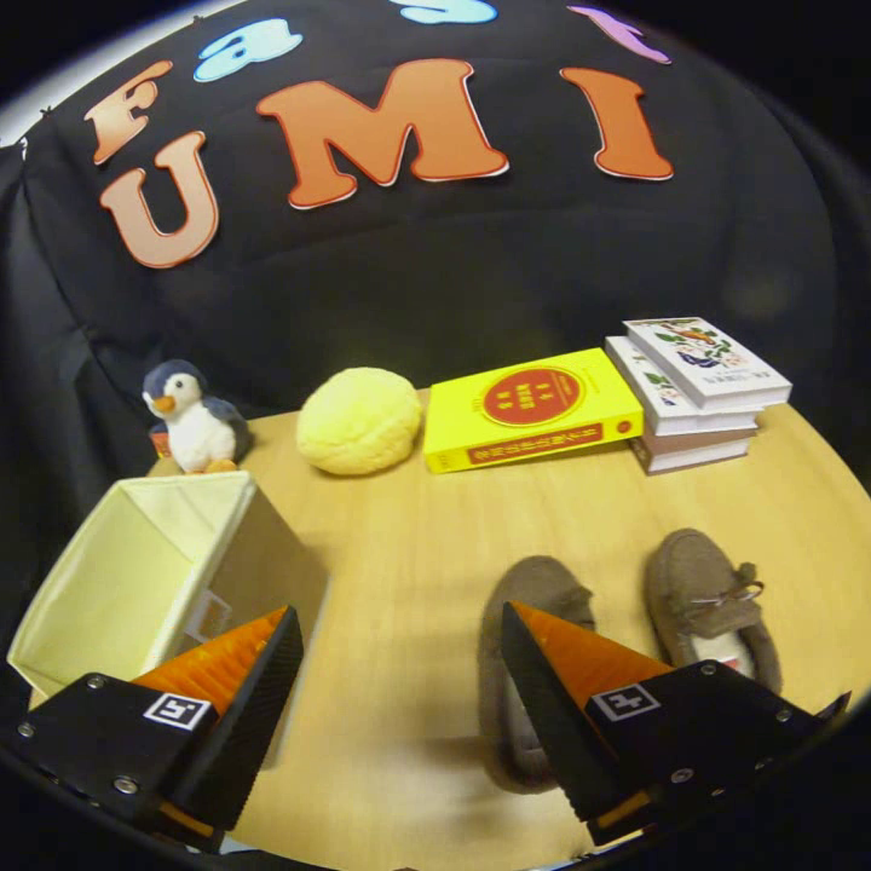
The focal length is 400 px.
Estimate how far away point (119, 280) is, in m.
0.649
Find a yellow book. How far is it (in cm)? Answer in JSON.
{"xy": [530, 409], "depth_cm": 46.6}
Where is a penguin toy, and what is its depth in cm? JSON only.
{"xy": [194, 417], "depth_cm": 54.5}
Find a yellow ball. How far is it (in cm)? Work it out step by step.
Location: (358, 420)
Endpoints: (298, 414), (418, 429)
Apparent size = √((418 − 298)² + (429 − 414)²) = 121 px
Actual size ≈ 15.1 cm
Depth = focal length × actual size / apparent size = 400 × 15.1 / 121 = 49.9 cm
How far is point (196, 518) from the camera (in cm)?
35.2
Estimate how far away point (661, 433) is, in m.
0.388
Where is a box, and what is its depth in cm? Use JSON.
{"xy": [145, 569], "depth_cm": 35.4}
